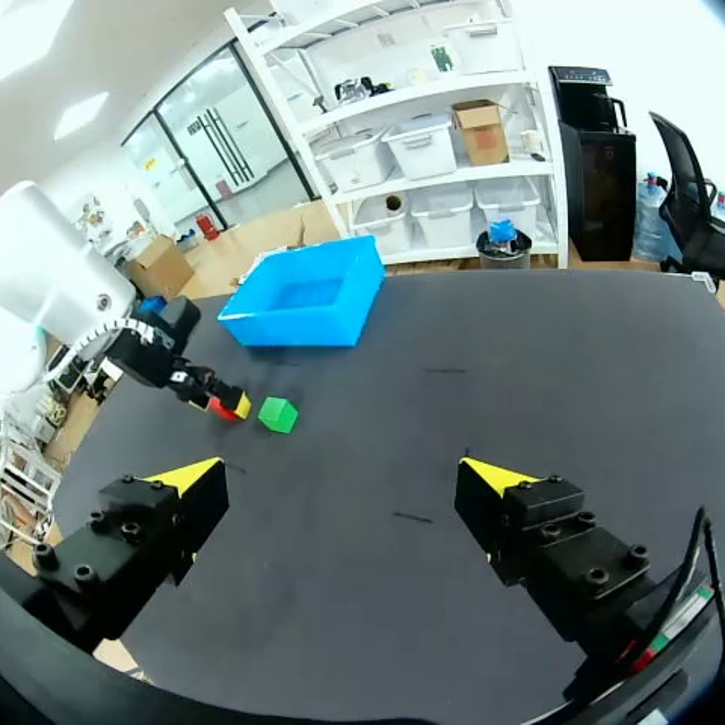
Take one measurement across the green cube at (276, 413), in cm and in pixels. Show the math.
True span ≈ 4.4 cm
Endpoints: (262, 406), (295, 423)
Span in pixels = √((295 - 262)² + (423 - 406)²) = 37 px
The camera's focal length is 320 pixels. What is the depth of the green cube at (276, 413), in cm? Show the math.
Distance = focal length × true span / span in pixels = 320 × 4.4 / 37 = 38.1 cm
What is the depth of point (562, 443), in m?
0.231
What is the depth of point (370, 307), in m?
0.457
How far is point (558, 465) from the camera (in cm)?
22.0
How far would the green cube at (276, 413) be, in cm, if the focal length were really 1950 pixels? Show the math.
Distance = focal length × true span / span in pixels = 1950 × 4.4 / 37 = 231.9 cm
